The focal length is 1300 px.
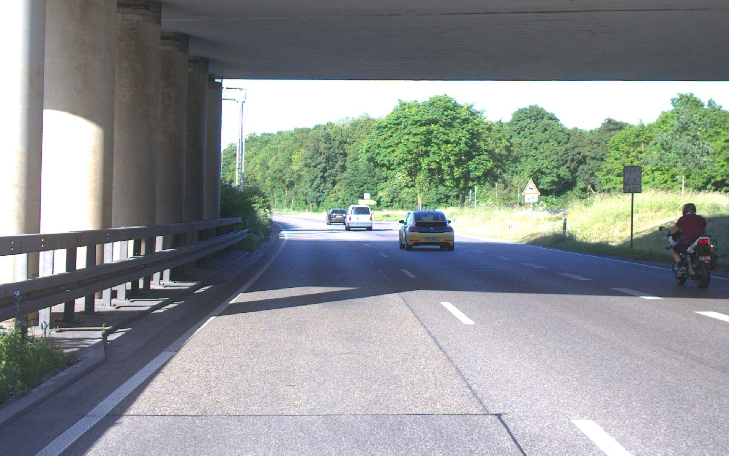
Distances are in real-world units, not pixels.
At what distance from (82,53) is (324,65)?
16.9 m

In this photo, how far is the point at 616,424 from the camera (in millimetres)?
9447

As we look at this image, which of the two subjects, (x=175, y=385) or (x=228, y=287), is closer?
(x=175, y=385)

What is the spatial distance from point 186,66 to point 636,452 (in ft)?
76.8

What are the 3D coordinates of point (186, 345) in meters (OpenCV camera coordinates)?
(-2.00, 1.39, 14.85)

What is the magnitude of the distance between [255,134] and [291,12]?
47.8 meters

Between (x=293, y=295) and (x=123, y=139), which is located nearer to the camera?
(x=123, y=139)

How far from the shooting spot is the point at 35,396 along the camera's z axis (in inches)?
410

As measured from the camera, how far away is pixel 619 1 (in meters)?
22.9

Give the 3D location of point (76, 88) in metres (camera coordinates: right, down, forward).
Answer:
(-4.35, -2.04, 19.85)

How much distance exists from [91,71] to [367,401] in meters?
10.8

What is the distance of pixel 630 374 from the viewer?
1245cm

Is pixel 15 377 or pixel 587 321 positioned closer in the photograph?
pixel 15 377

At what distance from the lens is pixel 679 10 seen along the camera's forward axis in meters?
23.8

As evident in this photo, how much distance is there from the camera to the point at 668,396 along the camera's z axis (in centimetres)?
1089

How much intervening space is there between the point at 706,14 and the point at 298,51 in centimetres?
1194

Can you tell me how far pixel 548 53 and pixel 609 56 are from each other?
1.53 meters

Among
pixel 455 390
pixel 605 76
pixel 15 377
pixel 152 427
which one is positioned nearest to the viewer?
pixel 152 427

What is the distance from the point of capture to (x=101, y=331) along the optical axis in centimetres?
1584

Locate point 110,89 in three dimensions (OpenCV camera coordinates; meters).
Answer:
(-3.88, -2.05, 20.06)

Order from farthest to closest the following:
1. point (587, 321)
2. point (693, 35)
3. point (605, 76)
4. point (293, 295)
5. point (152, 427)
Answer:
point (605, 76), point (693, 35), point (293, 295), point (587, 321), point (152, 427)

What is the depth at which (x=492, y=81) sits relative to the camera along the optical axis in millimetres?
38690

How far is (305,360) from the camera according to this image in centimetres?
1360
